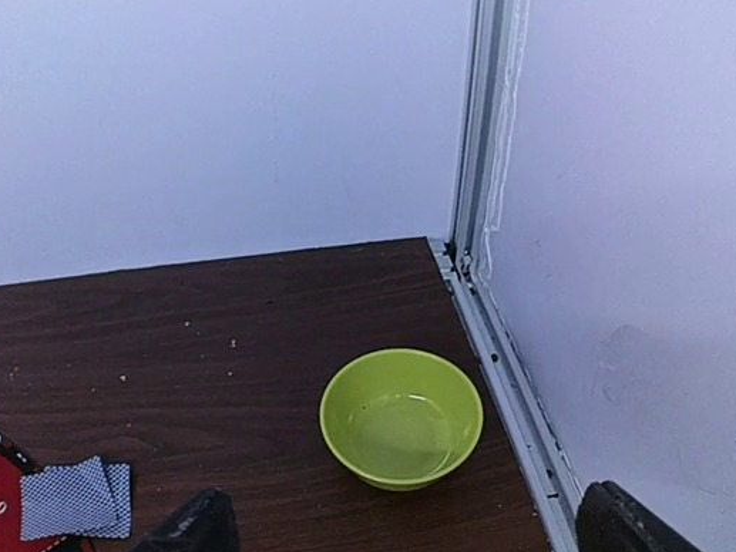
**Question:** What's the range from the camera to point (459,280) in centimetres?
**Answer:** Its depth is about 53.3 cm.

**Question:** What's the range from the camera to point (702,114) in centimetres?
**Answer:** Looks like 19.2 cm.

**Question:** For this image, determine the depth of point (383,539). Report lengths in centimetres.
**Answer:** Roughly 30.3 cm from the viewpoint.

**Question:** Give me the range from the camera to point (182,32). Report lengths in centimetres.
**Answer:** Close to 37.6 cm.

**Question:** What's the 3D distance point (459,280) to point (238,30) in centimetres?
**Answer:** Estimated: 34.7 cm.

